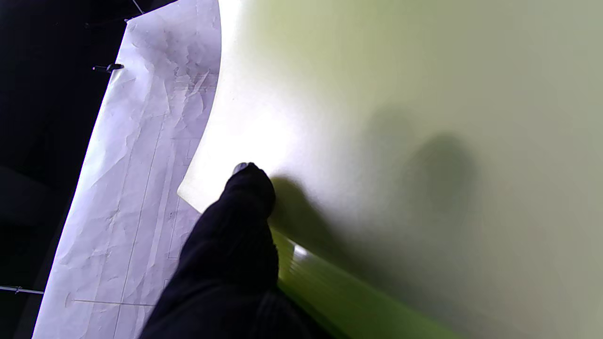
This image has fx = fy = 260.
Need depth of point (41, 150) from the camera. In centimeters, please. The camera is 184.3 cm from point (41, 150).
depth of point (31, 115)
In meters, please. Roughly 1.808 m.
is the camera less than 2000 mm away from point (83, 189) yes
